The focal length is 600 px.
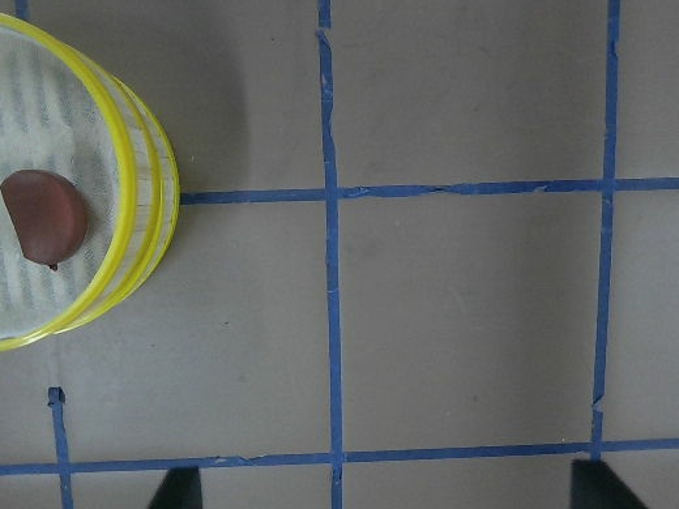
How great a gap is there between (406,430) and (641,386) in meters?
0.218

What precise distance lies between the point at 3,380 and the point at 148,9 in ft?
1.128

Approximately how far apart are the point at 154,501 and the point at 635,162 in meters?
0.504

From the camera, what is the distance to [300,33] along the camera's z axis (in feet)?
1.626

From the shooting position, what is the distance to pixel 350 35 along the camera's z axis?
49.6 cm

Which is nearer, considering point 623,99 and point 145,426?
point 623,99

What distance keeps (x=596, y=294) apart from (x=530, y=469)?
0.173 meters

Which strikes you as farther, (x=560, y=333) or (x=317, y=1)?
(x=560, y=333)

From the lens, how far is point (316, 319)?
53.2cm

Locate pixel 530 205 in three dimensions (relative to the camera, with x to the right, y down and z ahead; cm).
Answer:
(16.5, -4.2, 51.9)

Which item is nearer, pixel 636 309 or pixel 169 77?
pixel 169 77

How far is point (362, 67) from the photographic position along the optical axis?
1.640 ft

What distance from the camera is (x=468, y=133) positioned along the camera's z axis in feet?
1.668

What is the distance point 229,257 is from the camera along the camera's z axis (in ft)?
1.713

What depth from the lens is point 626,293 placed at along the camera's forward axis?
53.4 centimetres

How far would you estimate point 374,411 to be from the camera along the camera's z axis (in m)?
0.546

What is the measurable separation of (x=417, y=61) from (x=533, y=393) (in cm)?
31.0

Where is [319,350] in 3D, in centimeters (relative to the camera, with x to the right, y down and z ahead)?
(-1.8, 8.5, 53.6)

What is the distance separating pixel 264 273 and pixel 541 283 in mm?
243

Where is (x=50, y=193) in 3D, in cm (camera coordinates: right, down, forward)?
(-19.5, -4.1, 40.8)

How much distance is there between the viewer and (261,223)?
0.518 metres
